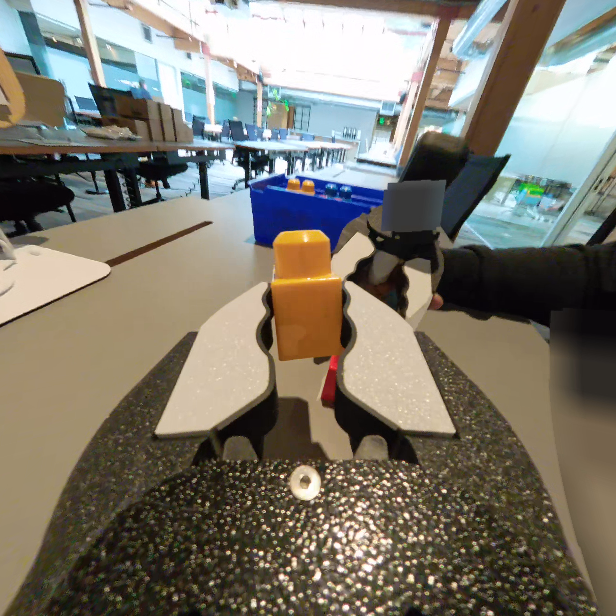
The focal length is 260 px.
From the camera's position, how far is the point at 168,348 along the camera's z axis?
243mm

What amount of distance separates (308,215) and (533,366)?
37.0 centimetres

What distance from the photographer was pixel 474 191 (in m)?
0.878

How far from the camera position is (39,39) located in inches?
194.75

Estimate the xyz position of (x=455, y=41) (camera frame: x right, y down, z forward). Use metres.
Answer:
(2.549, -4.592, 4.459)

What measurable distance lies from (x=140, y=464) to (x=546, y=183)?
4108mm

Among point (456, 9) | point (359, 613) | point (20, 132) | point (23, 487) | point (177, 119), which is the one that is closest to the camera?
point (359, 613)

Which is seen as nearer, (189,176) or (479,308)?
(479,308)

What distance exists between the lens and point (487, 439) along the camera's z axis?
6.2cm

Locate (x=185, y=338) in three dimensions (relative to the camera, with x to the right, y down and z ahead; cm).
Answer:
(-4.3, 1.1, 9.0)

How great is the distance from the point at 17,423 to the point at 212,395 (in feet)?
0.656

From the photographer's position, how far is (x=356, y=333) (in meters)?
0.094

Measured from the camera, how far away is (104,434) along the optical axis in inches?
2.41

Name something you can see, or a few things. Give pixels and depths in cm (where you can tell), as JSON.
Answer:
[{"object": "white mat", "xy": [50, 283], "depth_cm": 29.4}, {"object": "red block", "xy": [330, 383]}, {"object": "yellow two-stud block", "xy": [305, 300], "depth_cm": 11.6}, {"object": "blue bin", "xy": [293, 216], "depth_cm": 44.9}, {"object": "grey table", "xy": [133, 333], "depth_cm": 25.2}]

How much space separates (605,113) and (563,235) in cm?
103.8

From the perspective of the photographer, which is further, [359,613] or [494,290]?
[494,290]

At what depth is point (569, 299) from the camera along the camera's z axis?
345 mm

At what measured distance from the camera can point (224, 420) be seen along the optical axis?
2.54 inches
